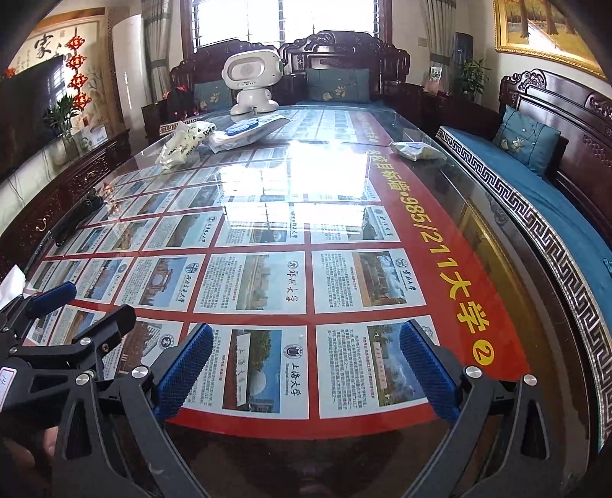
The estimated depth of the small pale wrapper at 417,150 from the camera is 40.5 cm.
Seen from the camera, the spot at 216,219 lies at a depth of 28.0 cm.
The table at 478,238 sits 24.4 cm from the camera.
